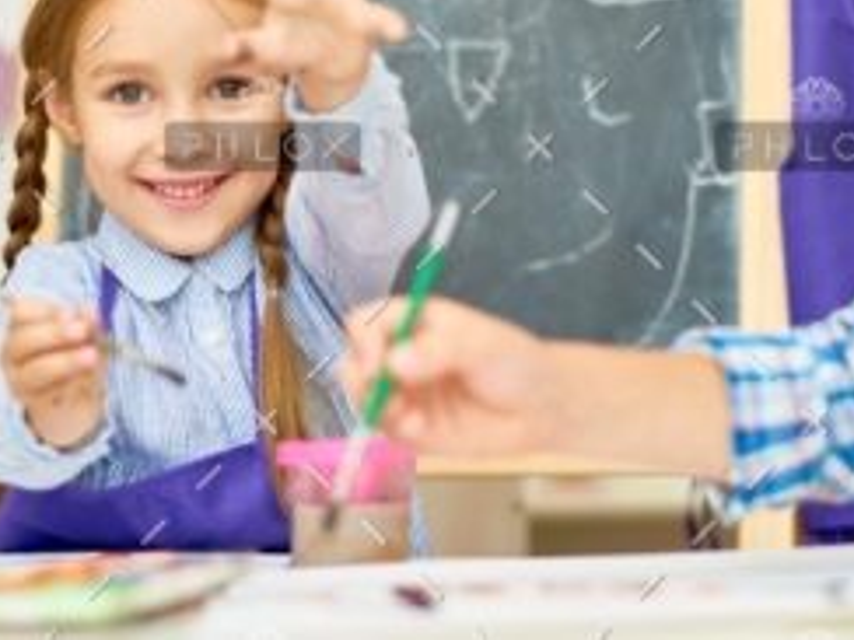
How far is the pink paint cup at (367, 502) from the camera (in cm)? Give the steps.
Endpoints: (277, 460), (414, 461)
True span ≈ 7.3 cm
Span in the image = √((414 − 277)² + (461 − 460)²) = 137 px
Focal length ≈ 1830 px
Depth = focal length × true span ÷ span in the image = 1830 × 7.3 ÷ 137 = 97.5 cm
